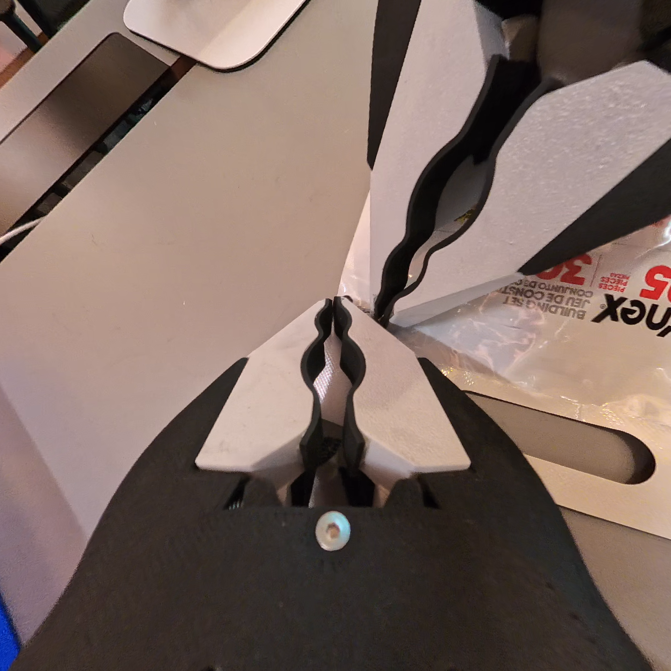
Along the viewing direction, how far away is the point at (425,32) in centimetres? Answer in JSON. Answer: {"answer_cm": 6.9}
Which is nearer in depth, the point at (290,88) or the point at (288,231)? Answer in JSON. Answer: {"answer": "point at (288,231)"}
I'd like the distance from the camera to the point at (85,230). I need it in centimetres. Answer in JSON. Answer: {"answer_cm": 20.3}
